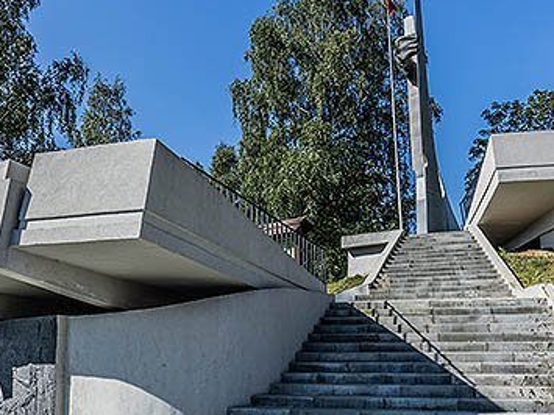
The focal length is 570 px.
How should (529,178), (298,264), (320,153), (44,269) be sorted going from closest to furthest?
(44,269) < (298,264) < (529,178) < (320,153)

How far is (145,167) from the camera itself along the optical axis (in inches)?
235

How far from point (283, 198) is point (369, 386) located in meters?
15.9

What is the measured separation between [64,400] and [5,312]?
10.5ft

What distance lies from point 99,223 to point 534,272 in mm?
11432

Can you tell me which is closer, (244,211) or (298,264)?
(244,211)

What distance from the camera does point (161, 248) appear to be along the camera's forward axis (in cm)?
630

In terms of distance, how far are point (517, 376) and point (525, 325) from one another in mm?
1758

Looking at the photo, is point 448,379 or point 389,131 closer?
point 448,379

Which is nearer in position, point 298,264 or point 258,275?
point 258,275

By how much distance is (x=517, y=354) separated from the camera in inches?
318

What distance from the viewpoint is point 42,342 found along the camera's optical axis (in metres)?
7.85

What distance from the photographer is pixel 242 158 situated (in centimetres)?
2653

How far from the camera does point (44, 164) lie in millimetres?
6462

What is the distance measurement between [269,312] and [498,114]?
113ft

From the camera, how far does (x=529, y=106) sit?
37736 mm

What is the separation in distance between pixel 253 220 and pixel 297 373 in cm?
251

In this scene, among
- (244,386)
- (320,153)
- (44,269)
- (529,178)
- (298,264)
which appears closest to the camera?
(44,269)

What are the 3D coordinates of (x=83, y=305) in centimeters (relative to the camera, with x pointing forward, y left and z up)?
(949, 324, -164)

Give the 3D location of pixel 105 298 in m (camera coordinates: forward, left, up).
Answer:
(8.07, 2.44, -1.30)

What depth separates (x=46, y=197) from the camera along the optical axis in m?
6.33

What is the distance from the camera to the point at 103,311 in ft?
30.1

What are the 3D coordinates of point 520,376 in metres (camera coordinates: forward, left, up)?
(7.46, -3.22, -2.24)
